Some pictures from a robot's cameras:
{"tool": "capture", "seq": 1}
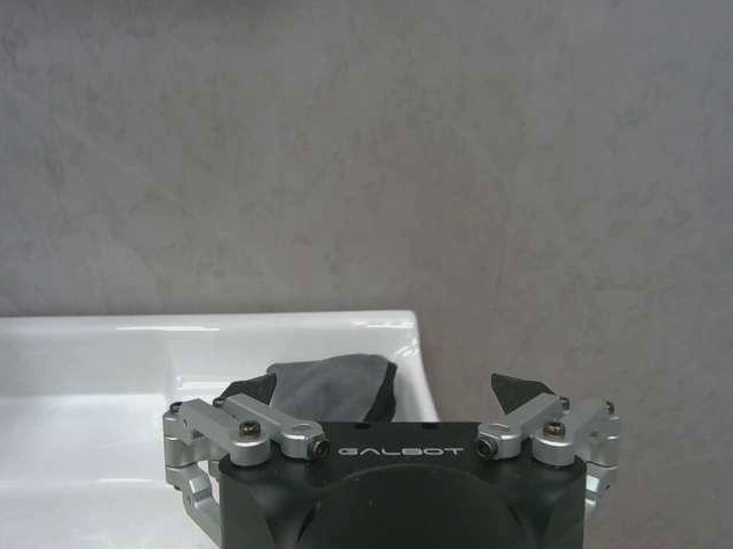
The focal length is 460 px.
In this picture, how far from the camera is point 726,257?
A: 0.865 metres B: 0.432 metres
B
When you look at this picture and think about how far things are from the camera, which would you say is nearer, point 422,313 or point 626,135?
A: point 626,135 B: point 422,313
A
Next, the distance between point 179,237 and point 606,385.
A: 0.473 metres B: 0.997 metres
A
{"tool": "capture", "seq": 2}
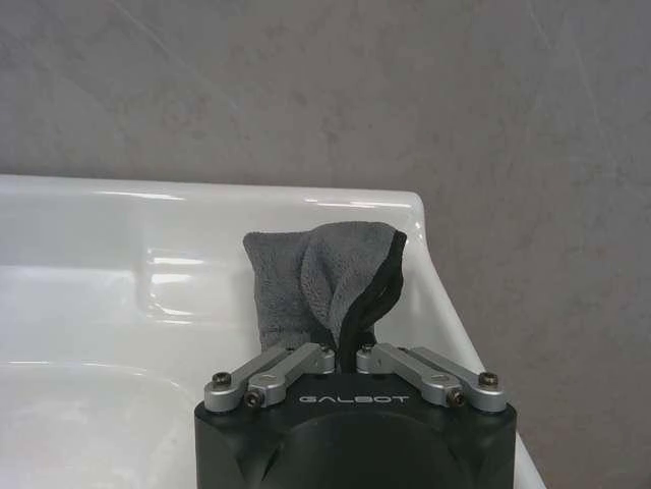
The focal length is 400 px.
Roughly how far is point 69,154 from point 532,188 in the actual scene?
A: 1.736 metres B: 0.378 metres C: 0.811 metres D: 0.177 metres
B
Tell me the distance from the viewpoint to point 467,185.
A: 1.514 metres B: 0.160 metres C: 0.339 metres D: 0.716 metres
C
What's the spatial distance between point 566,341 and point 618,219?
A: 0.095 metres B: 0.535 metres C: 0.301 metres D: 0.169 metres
D
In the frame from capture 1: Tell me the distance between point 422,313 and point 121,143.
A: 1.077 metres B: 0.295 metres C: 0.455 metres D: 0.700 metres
B
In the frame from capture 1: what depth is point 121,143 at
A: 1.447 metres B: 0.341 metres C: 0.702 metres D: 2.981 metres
B
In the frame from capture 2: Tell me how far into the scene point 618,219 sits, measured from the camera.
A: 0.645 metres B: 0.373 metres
B
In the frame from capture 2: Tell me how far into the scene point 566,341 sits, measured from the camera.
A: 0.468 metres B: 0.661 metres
A
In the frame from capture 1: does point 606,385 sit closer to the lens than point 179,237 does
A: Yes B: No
B
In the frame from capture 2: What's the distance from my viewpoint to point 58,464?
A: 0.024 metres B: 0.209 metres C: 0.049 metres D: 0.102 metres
B
